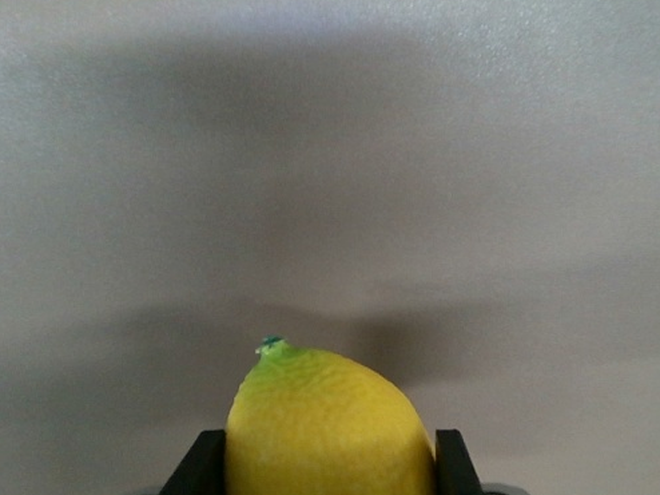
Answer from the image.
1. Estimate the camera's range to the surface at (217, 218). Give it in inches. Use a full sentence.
Judging by eye, the surface at (217, 218) is 7.7 inches from the camera.
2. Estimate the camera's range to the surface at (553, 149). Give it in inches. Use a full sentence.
Judging by eye, the surface at (553, 149) is 7.1 inches from the camera.
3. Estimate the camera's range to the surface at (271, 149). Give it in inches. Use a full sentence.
Judging by eye, the surface at (271, 149) is 7.3 inches from the camera.
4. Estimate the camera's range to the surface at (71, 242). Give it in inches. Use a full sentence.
Judging by eye, the surface at (71, 242) is 8.0 inches from the camera.
